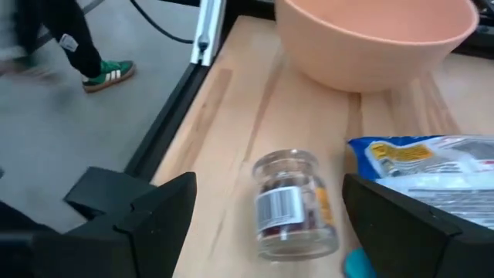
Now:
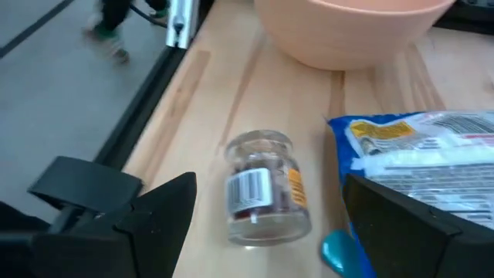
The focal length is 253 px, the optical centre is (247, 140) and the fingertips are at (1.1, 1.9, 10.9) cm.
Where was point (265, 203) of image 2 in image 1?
[297, 220]
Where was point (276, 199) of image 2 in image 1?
[306, 217]
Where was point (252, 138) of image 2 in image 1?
[280, 157]
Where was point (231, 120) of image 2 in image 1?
[253, 137]
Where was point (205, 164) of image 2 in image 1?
[230, 179]
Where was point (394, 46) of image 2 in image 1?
[411, 73]
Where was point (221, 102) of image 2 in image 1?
[243, 119]
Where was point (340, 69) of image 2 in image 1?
[357, 91]
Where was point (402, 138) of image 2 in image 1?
[422, 161]
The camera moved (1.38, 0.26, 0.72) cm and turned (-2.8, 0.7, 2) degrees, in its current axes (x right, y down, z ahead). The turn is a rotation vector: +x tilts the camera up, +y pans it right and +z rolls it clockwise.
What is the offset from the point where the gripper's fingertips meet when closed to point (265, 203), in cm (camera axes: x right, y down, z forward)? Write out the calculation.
Same point in image 1: (297, 220)
Lens distortion: small
Without the rotation = (297, 220) rotated by (2.8, -0.7, -2) degrees = (296, 205)
Shift in x = 296 − 265 = 31 px
Pixels from centre = 296 − 247 = 49 px
Depth = (focal length × move right − pixels from centre × move ahead) / shift = (253 × 1.38 − 49 × 0.72) / 31 = (349.14 − 35.28) / 31 = 313.86 / 31 = 10.1 cm
Right of the camera = (x − centre x) × depth / focal length = (265 − 247) × 10.1 / 253 = 0.7 cm
Down from the camera = (y − centre y) × depth / focal length = (203 − 140) × 10.1 / 253 = 2.5 cm
From the fingertips = (right, down, depth) − fingertips = (0.7, 2.5, 10.1) − (1.1, 1.9, 10.9) = (-0.4, 0.6, -0.8) cm
Is that point where the fingertips would close? yes
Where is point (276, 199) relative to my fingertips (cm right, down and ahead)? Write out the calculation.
Same point in image 1: (306, 217)
Lens distortion: small
Without the rotation = (306, 217) rotated by (2.8, -0.7, -2) degrees = (304, 201)
Shift in x = 304 − 276 = 28 px
Pixels from centre = 304 − 247 = 57 px
Depth = (focal length × move right − pixels from centre × move ahead) / shift = (253 × 1.38 − 57 × 0.72) / 28 = (349.14 − 41.04) / 28 = 308.1 / 28 = 11.0 cm
Right of the camera = (x − centre x) × depth / focal length = (276 − 247) × 11.0 / 253 = 1.3 cm
Down from the camera = (y − centre y) × depth / focal length = (199 − 140) × 11.0 / 253 = 2.6 cm
From the fingertips = (right, down, depth) − fingertips = (1.3, 2.6, 11.0) − (1.1, 1.9, 10.9) = (0.2, 0.7, 0.1) cm
Is that point where the fingertips would close? yes
